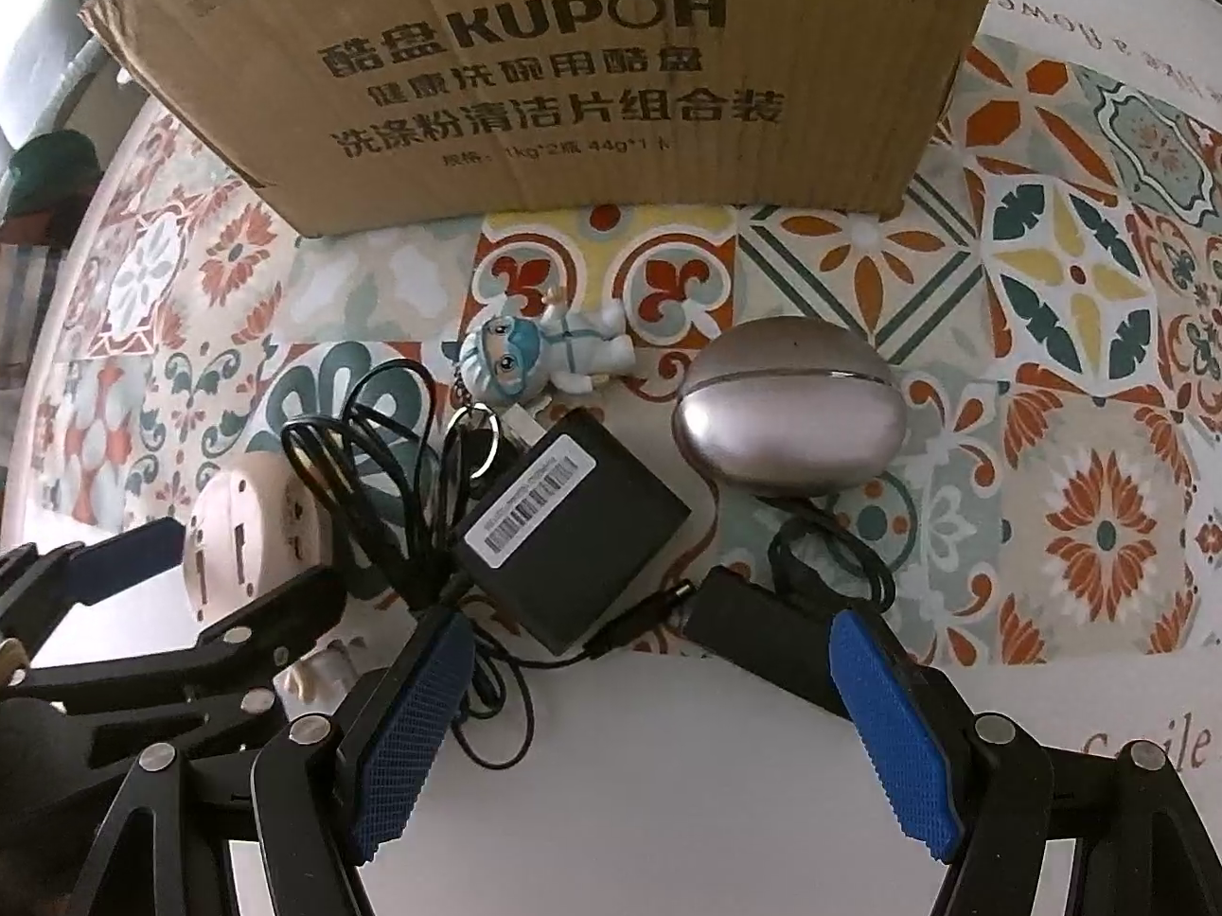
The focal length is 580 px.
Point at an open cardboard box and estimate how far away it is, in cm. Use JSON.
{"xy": [596, 16], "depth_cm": 10.4}
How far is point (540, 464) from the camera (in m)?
0.145
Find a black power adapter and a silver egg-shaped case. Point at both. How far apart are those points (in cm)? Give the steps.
Black power adapter: pixel (567, 528), depth ≈ 14.1 cm
Silver egg-shaped case: pixel (790, 417), depth ≈ 14.4 cm
Offset across the image ≈ 6.2 cm
Depth offset = 14.4 - 14.1 = 0.3 cm
Distance = sqrt(offset across the image^2 + depth offset^2) = sqrt(6.2^2 + 0.3^2) = 6.2 cm
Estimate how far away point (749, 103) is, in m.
0.132
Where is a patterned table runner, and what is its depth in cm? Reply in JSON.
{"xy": [1107, 528], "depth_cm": 15.4}
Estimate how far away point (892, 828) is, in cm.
14.4
